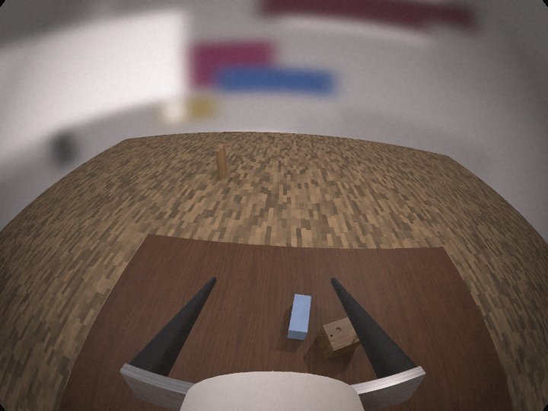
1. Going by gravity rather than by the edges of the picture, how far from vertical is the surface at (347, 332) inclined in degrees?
90
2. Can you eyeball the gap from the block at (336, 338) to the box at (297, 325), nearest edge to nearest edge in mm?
25
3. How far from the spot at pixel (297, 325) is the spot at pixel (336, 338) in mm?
82
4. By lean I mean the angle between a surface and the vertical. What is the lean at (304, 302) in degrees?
90
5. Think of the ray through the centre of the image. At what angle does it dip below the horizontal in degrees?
33
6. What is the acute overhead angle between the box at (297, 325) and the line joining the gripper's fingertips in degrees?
79
